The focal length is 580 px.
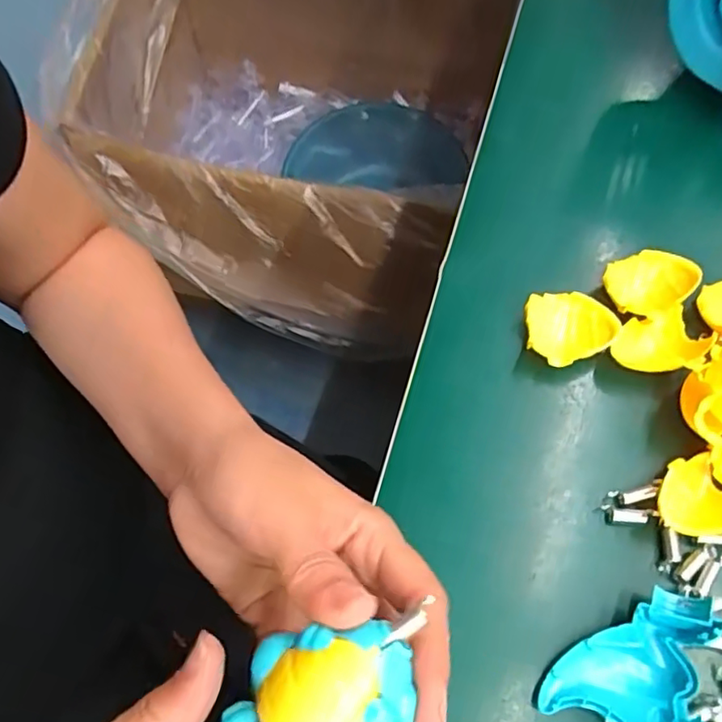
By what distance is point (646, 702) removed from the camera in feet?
0.705

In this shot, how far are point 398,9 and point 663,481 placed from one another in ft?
3.143

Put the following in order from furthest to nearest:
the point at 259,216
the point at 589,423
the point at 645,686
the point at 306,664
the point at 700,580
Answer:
the point at 259,216, the point at 589,423, the point at 700,580, the point at 645,686, the point at 306,664

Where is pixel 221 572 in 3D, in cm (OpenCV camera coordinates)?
(-5.6, 8.6, 22.4)

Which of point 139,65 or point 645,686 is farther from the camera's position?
point 139,65

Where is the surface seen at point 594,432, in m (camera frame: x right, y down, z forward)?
(0.116, 0.037, 0.281)

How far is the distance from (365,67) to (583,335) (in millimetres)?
1001

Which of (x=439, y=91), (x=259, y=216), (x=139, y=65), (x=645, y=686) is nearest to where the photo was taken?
(x=645, y=686)

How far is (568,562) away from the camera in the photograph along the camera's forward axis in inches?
9.90

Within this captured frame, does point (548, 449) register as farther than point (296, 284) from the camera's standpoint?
No

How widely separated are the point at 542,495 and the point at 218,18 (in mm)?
1225

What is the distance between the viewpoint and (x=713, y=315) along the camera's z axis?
0.957 feet

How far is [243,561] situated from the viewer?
0.222 m

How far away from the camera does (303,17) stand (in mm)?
1120

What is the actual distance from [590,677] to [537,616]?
0.033m

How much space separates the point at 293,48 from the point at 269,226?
0.573m

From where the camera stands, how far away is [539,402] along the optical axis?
291 mm

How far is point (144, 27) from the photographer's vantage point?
941mm

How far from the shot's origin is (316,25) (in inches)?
44.11

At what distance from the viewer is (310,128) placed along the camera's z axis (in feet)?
3.625

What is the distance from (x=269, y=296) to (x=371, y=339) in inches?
6.06

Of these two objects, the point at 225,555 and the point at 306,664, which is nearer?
the point at 306,664

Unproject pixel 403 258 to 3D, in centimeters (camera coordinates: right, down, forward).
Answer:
(5.4, -11.7, 75.0)
